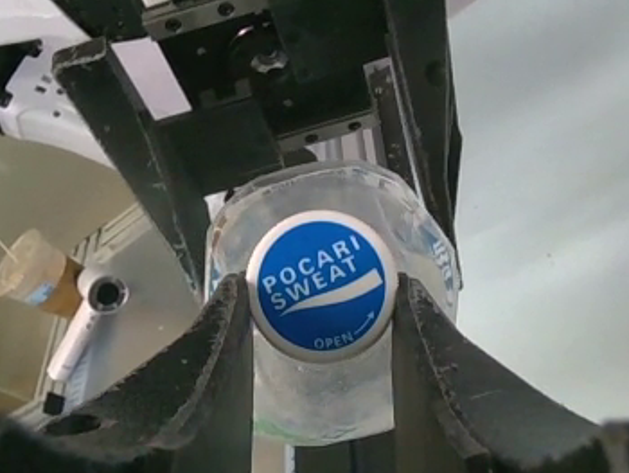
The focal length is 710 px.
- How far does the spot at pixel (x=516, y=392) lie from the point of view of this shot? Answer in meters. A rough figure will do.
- approximately 0.09 meters
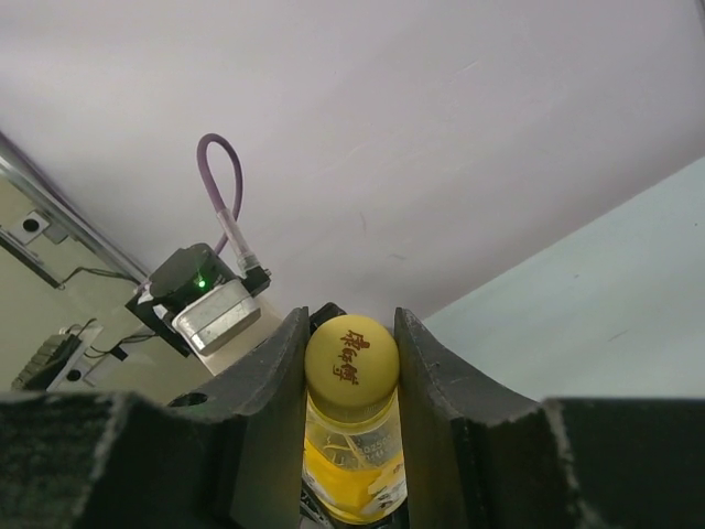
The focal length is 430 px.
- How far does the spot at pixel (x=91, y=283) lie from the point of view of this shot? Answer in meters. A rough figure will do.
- approximately 0.83 meters
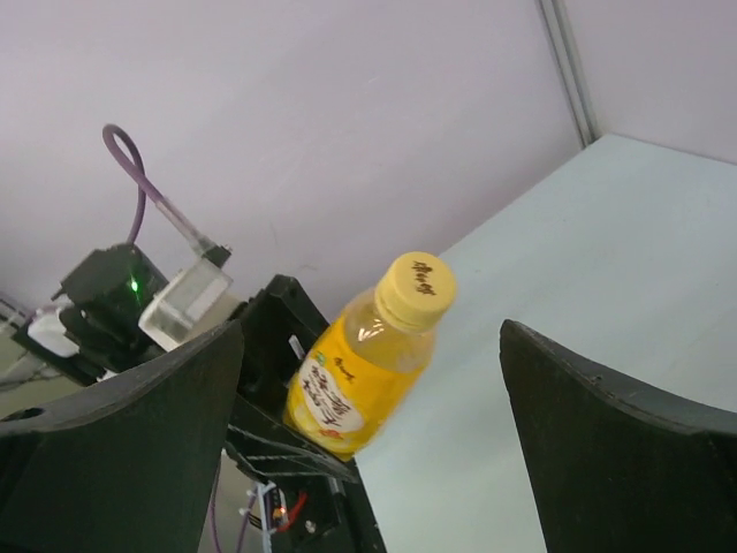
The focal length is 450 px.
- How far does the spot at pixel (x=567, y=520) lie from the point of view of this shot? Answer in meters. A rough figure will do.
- approximately 0.10 meters
